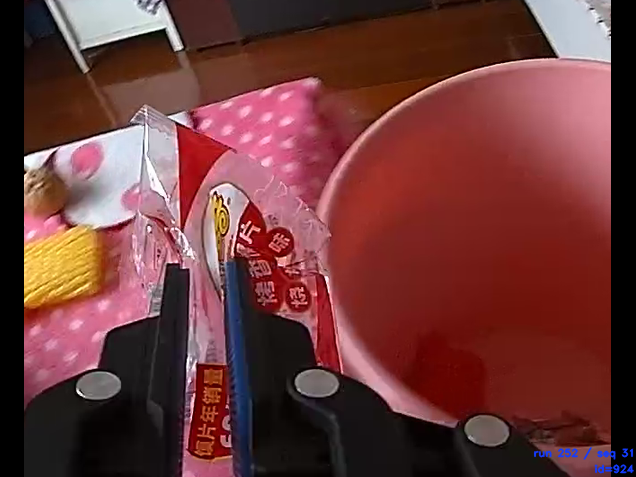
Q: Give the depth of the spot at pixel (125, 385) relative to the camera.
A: about 8.1 cm
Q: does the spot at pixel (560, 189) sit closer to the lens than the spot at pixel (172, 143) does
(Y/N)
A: N
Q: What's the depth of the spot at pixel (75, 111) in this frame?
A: about 152.6 cm
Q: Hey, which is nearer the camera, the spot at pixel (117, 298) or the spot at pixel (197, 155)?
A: the spot at pixel (197, 155)
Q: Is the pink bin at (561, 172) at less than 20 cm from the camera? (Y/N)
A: N
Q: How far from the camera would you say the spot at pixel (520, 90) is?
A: about 29.1 cm
